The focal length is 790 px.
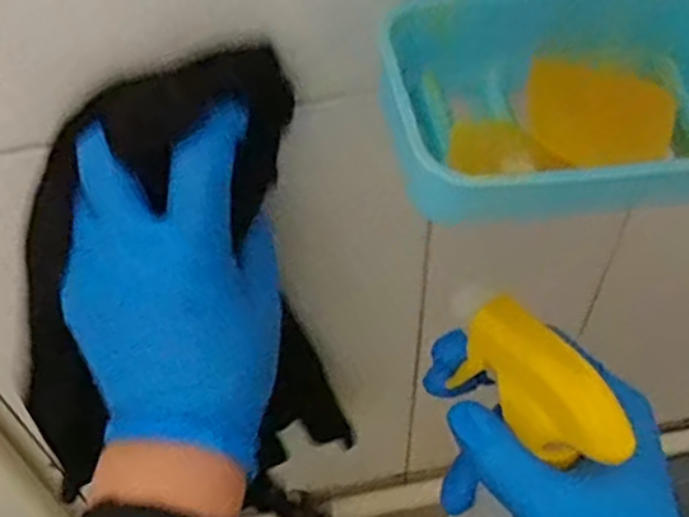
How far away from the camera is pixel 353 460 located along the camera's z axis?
1.968 feet

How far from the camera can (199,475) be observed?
0.979 ft

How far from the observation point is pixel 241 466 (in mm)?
309

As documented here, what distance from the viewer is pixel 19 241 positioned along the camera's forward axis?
1.090ft

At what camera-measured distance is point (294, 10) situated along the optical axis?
0.312 meters

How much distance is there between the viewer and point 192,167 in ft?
0.942

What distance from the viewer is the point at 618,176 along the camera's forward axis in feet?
0.830

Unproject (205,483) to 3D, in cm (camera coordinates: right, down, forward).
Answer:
(-5.4, 8.8, 29.6)

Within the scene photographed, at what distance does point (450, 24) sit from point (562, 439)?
0.154 m

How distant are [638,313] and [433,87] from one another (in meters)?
0.585

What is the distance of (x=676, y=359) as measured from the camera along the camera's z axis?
80.1cm

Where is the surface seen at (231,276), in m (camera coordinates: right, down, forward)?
(-0.044, 0.008, 0.307)

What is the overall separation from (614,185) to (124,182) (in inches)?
6.49

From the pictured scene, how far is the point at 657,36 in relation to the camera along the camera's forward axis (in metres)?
0.309

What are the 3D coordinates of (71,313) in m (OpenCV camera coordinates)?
(-0.110, 0.023, 0.314)

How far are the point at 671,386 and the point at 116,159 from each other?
70.0cm

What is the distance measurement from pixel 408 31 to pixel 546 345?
121 mm
